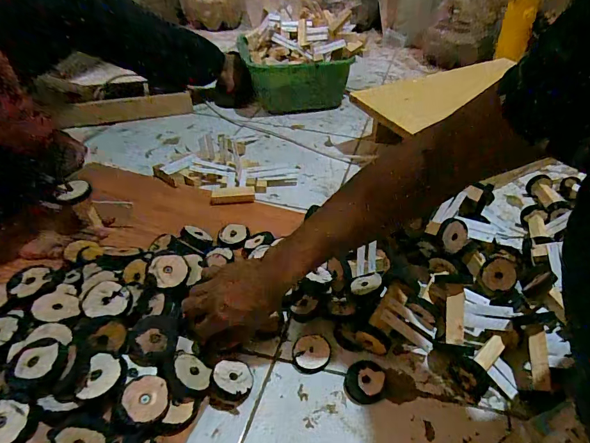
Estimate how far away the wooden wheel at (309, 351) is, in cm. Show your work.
Edge pixels: (291, 354), (331, 354)
Physical span ≈ 5.3 cm
Span in the image = 331 - 291 = 40 px
Focal length ≈ 370 px
Distance = focal length × physical span / span in the image = 370 × 5.3 / 40 = 49.0 cm
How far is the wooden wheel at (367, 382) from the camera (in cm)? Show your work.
Edge pixels: (364, 359), (364, 405)
Physical span ≈ 5.8 cm
Span in the image = 405 - 359 = 46 px
Distance = focal length × physical span / span in the image = 370 × 5.8 / 46 = 46.7 cm
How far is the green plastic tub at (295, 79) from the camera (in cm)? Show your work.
Edge pixels: (236, 46), (350, 70)
Physical span ≈ 32.0 cm
Span in the image = √((350 - 236)² + (70 - 46)²) = 116 px
Distance = focal length × physical span / span in the image = 370 × 32.0 / 116 = 102.1 cm
